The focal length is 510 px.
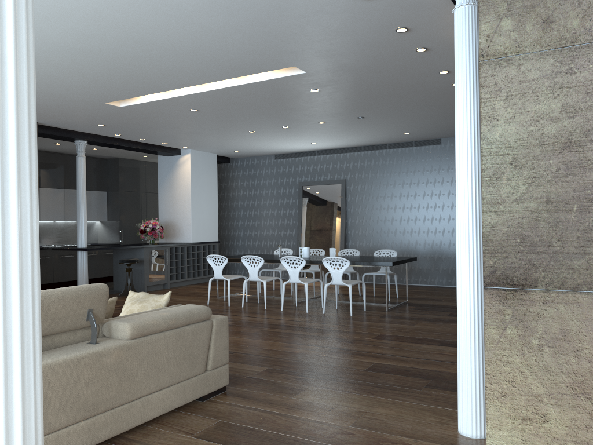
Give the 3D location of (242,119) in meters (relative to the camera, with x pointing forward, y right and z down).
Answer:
(8.20, -0.87, -1.65)

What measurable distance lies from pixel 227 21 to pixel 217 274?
16.0 feet

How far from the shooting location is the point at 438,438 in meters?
3.07

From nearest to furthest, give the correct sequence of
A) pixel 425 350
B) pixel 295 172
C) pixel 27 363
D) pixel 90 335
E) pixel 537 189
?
pixel 27 363 → pixel 537 189 → pixel 90 335 → pixel 425 350 → pixel 295 172

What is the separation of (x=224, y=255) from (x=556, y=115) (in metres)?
11.5

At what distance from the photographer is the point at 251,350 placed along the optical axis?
5326mm

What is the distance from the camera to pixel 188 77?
5.89m

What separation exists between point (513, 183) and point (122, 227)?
1153 cm

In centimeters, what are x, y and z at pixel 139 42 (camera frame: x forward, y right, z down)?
(472, -144, -166)

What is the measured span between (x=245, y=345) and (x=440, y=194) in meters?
6.25

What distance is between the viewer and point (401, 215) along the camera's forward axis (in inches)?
426

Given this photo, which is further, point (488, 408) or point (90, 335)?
point (90, 335)

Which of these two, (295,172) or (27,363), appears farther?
(295,172)

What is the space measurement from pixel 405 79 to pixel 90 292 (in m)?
4.44

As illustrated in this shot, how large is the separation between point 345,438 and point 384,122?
645 centimetres

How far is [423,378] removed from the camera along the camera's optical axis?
4280 mm

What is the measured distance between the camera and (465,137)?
310 cm

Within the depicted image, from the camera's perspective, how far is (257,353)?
17.1 ft

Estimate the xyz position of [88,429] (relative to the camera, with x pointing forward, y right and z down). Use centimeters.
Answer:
(290, -117, 117)

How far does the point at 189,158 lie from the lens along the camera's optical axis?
11343 mm

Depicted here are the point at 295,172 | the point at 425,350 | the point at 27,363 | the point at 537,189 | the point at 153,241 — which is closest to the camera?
the point at 27,363

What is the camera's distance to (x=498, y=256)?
2.25 m

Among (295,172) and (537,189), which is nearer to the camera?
(537,189)
